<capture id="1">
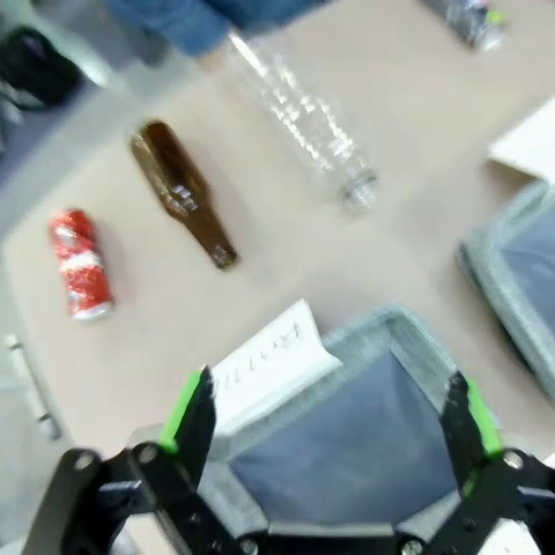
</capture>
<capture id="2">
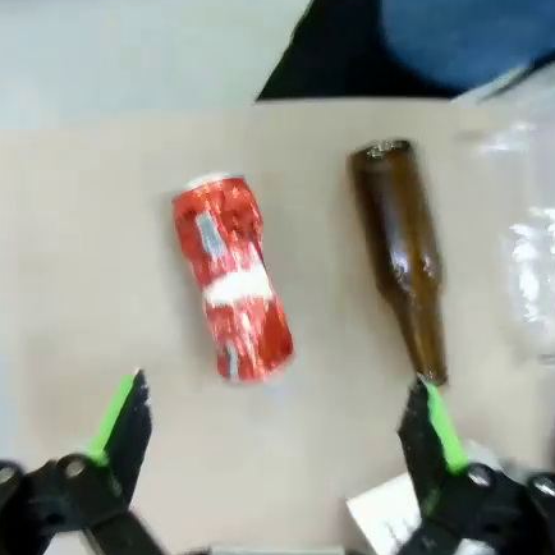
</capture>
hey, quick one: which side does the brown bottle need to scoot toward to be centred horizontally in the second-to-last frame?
right

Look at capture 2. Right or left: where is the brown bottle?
right

